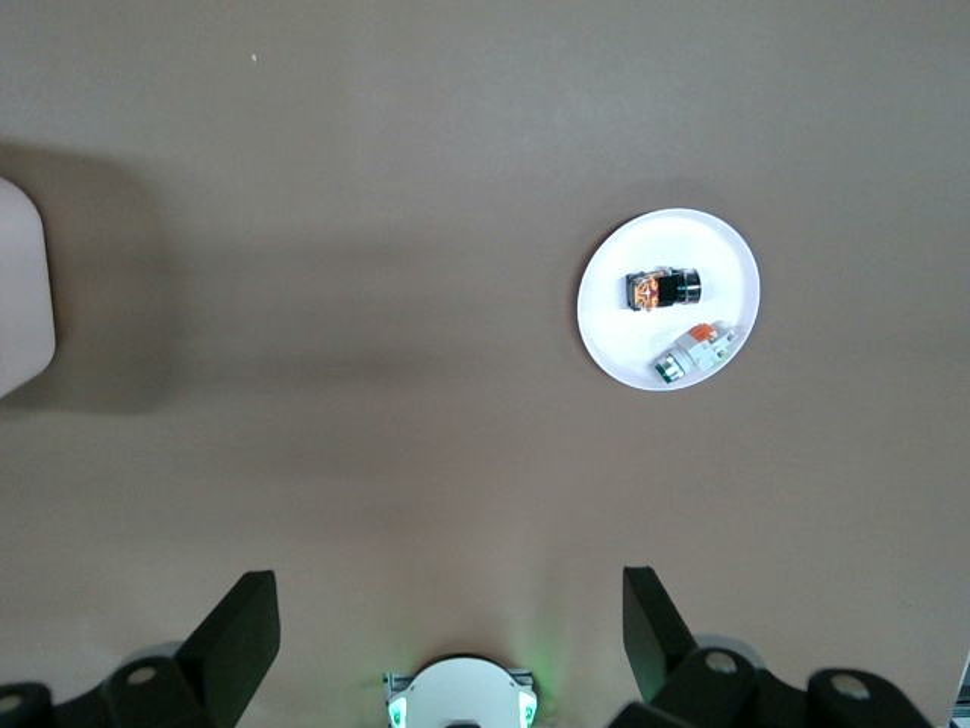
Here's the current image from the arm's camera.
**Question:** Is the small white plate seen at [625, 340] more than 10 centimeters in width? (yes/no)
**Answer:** Yes.

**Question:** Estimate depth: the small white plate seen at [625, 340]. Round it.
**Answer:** It's roughly 61 centimeters from the lens.

